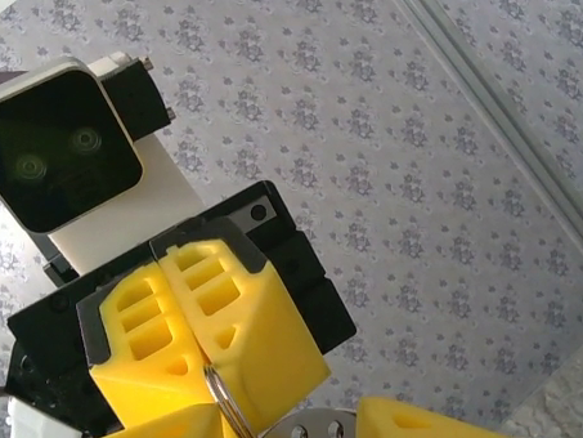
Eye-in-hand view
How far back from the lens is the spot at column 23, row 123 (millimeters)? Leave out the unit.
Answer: 144
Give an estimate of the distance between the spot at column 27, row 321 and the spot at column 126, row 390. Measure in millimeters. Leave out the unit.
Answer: 67
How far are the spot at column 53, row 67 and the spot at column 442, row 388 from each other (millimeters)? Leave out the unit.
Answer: 803
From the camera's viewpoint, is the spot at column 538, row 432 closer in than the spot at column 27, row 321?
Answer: no
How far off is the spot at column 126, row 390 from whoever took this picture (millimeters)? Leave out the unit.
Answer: 109
